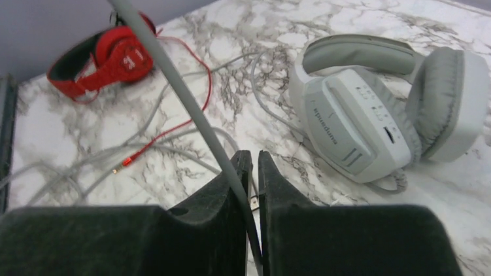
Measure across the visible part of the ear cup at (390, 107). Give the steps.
Physical size ≈ 8.3 cm
Edges: (369, 72), (420, 157)
Apparent size = √((420 − 369)² + (157 − 72)²) = 99 px
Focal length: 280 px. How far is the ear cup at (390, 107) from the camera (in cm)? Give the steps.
Distance from the camera = focal length × physical size ÷ apparent size = 280 × 8.3 ÷ 99 = 23.5 cm
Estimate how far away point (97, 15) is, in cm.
59.0
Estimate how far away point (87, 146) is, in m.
0.386
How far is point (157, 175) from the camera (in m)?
0.332
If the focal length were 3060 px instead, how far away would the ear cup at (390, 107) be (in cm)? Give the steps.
Distance from the camera = focal length × physical size ÷ apparent size = 3060 × 8.3 ÷ 99 = 256.5 cm
